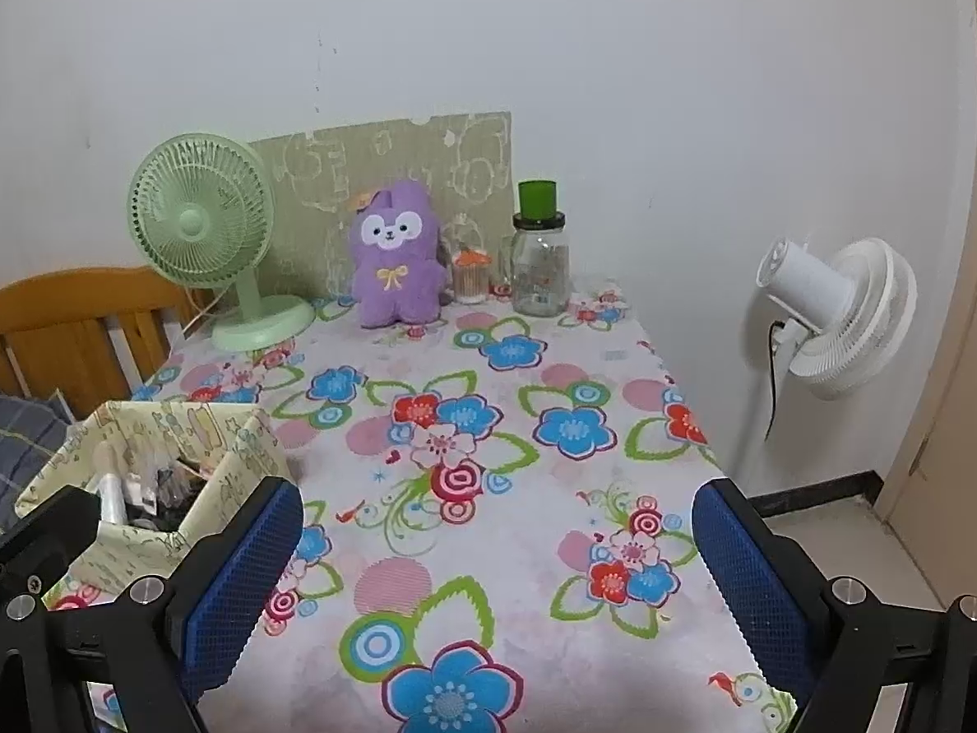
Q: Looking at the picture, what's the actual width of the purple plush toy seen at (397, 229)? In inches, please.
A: 4.9 in
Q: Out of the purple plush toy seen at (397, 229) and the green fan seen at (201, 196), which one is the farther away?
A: the purple plush toy
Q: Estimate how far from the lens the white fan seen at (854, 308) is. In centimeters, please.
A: 64.8 cm
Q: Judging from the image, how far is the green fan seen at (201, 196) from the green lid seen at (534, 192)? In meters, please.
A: 0.434 m
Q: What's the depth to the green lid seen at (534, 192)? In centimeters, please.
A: 64.8 cm
